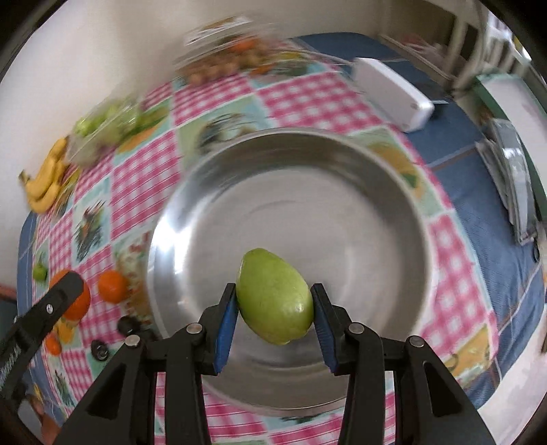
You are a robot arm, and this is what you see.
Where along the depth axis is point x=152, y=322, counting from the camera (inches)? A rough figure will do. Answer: 7 inches
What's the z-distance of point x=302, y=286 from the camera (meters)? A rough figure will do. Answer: 0.10 meters
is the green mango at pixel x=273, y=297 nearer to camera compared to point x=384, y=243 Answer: yes
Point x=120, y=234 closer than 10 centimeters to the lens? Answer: no
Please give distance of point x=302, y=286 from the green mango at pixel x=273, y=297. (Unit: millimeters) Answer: 16 millimeters
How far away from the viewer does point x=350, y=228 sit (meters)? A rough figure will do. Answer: 0.17 meters
